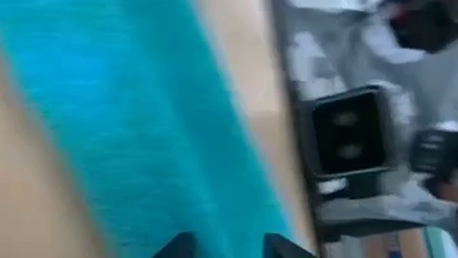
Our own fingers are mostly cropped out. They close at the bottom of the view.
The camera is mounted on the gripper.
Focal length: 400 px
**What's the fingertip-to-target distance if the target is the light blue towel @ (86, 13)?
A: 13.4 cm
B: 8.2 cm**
B: 8.2 cm

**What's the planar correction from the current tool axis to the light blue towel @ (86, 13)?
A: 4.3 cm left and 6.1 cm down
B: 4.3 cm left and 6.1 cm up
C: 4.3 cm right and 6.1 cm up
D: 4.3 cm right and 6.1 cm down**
B: 4.3 cm left and 6.1 cm up

